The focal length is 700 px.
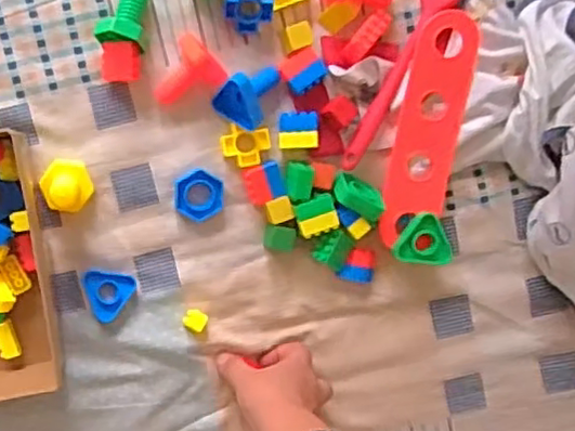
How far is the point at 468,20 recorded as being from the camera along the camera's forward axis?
0.623 m

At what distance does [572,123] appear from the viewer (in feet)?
2.141

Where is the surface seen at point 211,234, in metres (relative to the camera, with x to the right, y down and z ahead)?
(-0.069, 0.017, 0.619)

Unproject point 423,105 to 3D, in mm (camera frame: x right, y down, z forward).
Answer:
(107, -91, 632)

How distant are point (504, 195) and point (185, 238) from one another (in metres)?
0.281

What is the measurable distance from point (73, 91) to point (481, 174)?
366 mm

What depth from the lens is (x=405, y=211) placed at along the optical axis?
64.4cm

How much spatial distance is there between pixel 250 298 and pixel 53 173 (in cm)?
20.9

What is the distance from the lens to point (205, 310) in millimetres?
622

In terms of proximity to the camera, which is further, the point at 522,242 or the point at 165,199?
the point at 522,242

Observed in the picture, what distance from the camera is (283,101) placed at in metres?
0.622

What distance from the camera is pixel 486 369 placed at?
2.288ft

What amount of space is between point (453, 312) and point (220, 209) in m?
0.235

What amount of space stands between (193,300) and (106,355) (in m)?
0.092

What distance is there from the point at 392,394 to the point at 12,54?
0.460 m

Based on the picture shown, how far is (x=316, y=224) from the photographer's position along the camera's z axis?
2.017ft

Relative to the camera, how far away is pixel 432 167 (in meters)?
0.644

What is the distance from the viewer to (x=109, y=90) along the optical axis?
585 mm

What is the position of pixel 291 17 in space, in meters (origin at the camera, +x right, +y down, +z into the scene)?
(-0.001, -0.170, 0.623)
